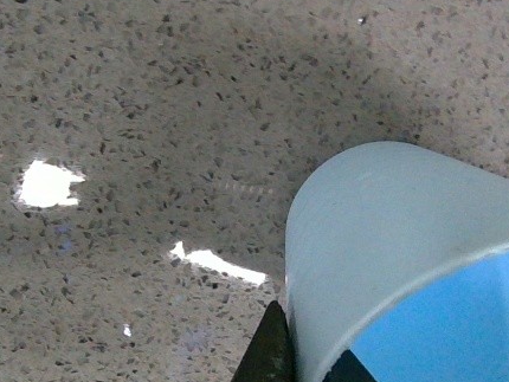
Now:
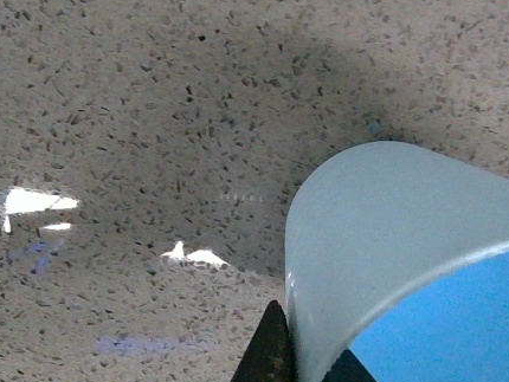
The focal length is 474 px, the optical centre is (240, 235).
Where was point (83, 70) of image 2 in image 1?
out of view
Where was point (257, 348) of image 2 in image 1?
on the gripper
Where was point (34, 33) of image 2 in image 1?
out of view
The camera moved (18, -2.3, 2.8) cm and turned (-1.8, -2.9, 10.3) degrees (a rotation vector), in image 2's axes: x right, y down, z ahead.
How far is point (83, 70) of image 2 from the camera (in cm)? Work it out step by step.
Same point in image 1: out of view, so can't triangulate
Depth: about 13.7 cm
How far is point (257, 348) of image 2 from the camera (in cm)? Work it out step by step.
Same point in image 1: it moves with the camera, so can't triangulate
Depth: about 8.2 cm
